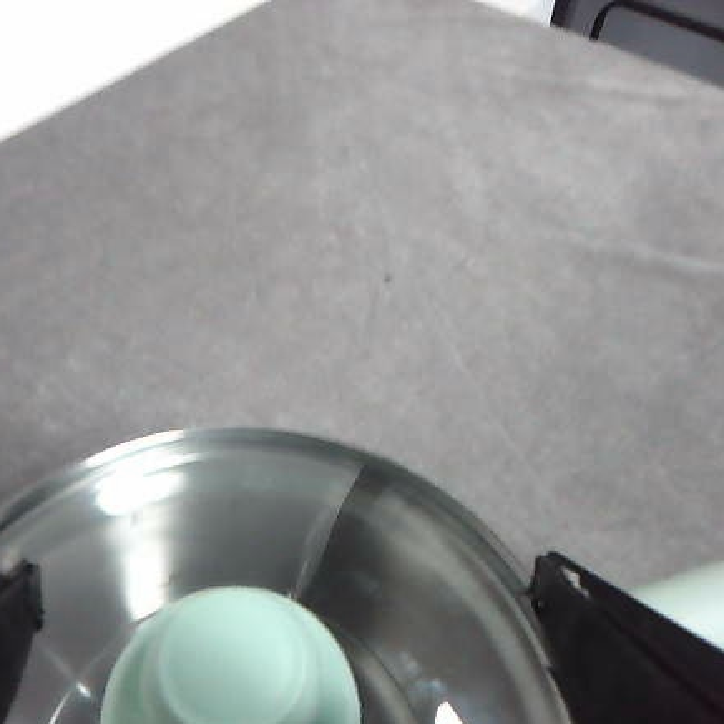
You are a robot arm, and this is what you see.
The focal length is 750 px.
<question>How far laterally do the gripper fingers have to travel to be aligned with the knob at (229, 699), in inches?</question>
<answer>0.4 left</answer>
